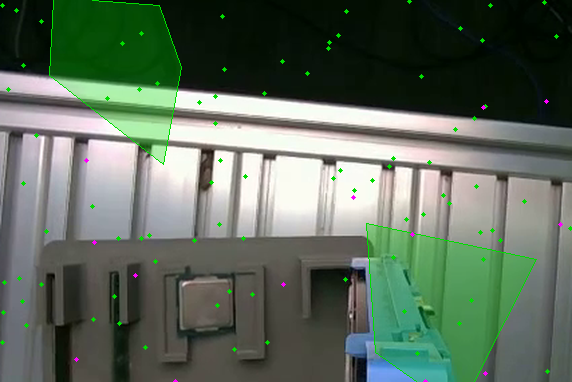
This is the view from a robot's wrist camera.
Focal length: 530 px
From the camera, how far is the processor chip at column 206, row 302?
32.8 centimeters

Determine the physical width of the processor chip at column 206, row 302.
3.2 centimeters

